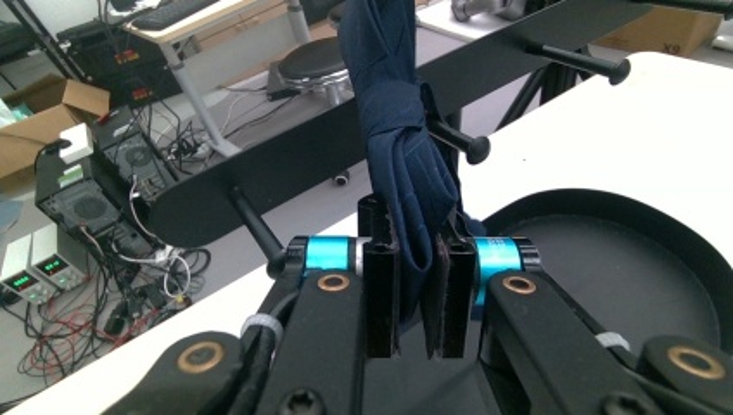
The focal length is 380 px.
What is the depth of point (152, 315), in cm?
115.3
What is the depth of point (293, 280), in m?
0.081
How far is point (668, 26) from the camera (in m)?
1.558
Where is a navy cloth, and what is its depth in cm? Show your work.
Position in the image: (414, 177)
Edges: (369, 163), (438, 147)
Size in pixels = √((438 − 369)² + (163 − 147)²) = 71 px
True size ≈ 1.8 cm
Distance from the camera = focal length × true size / size in pixels = 380 × 1.8 / 71 = 9.6 cm
